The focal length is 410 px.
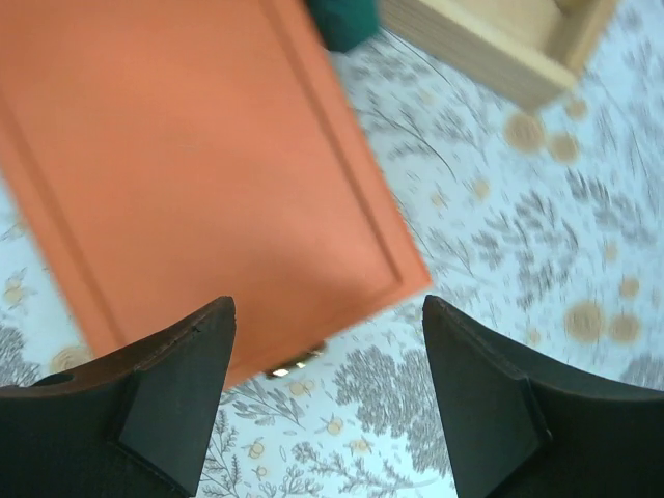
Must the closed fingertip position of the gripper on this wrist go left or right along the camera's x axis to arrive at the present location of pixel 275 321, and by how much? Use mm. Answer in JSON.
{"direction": "left", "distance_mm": 26}

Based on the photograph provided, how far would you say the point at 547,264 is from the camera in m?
0.368

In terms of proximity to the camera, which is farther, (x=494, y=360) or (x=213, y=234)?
(x=213, y=234)

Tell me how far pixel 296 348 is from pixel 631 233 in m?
0.352

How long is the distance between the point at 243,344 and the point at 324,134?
0.361 ft

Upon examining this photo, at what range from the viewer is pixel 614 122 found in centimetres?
37.4

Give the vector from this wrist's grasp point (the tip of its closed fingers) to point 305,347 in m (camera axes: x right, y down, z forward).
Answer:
(-0.012, 0.027, 0.050)

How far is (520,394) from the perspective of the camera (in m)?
0.073

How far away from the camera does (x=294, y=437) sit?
0.346 meters

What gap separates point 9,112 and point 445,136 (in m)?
0.305

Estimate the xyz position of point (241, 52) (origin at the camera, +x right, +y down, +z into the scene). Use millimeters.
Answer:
(-44, -98, 197)

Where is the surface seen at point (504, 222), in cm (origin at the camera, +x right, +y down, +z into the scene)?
(15.4, -2.8, 36.4)

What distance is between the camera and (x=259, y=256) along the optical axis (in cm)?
19.8

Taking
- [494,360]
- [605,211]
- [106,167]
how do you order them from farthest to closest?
[605,211] → [106,167] → [494,360]

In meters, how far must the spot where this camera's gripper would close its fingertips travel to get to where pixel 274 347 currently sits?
0.062

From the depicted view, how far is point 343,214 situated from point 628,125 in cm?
33.6

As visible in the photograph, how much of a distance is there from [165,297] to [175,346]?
10.7 cm

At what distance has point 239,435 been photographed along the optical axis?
341 mm

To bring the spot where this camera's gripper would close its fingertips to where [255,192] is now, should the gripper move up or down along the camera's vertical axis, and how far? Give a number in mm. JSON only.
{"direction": "up", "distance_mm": 49}

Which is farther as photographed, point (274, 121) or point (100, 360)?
point (274, 121)

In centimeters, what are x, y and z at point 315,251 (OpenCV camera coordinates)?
(-0.8, -0.1, 20.1)

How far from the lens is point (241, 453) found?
34.1 cm

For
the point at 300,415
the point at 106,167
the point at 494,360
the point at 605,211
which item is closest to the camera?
the point at 494,360

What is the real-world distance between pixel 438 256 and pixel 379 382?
0.396 feet

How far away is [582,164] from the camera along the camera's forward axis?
1.218 feet

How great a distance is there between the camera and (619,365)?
375 mm

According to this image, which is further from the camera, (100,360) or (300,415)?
(300,415)
